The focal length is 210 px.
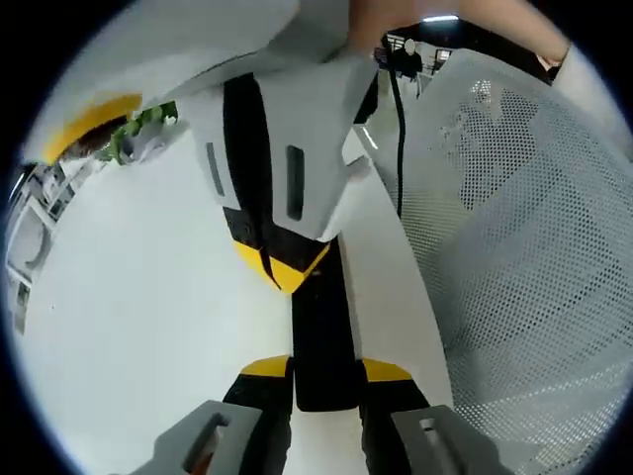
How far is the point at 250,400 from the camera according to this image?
0.192 feet

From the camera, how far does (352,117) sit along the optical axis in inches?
1.81

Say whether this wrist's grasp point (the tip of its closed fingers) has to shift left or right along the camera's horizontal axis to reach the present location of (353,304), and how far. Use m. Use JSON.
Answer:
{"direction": "right", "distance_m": 0.022}

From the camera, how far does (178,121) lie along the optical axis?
465 millimetres

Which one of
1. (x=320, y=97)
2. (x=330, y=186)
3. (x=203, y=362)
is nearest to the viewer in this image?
(x=320, y=97)

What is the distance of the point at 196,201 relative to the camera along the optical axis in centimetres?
22.0

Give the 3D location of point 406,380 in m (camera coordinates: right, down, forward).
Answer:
(0.035, 0.056, 0.075)

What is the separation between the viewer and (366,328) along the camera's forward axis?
0.463 feet

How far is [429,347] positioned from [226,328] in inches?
5.97

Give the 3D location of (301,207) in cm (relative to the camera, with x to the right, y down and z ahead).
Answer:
(-1.0, -1.7, 7.8)

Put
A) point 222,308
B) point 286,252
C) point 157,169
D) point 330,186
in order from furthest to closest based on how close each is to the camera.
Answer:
1. point 157,169
2. point 222,308
3. point 286,252
4. point 330,186

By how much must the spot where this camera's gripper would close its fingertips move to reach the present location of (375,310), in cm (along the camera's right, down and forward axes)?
(3.8, -0.8, 2.5)

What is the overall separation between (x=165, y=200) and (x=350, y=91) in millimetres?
303

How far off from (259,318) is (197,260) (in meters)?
0.088

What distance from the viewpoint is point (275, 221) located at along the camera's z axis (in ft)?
0.277

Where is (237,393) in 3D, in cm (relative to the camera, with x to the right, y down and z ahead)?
(-3.4, 5.3, 6.1)

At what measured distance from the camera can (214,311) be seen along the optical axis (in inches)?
5.65

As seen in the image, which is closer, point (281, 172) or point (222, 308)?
point (281, 172)

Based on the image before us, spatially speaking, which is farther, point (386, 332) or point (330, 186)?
point (386, 332)

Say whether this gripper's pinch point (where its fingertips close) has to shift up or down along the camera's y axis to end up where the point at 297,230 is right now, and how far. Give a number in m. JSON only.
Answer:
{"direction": "up", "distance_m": 0.060}

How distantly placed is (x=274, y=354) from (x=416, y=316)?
0.356 ft

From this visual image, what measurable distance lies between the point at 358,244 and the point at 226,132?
0.470ft

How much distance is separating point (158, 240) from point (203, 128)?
7.42 inches

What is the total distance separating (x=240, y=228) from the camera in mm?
103

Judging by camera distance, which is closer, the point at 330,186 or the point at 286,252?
the point at 330,186

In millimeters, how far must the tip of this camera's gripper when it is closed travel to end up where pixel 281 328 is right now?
34

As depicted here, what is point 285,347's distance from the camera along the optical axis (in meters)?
0.131
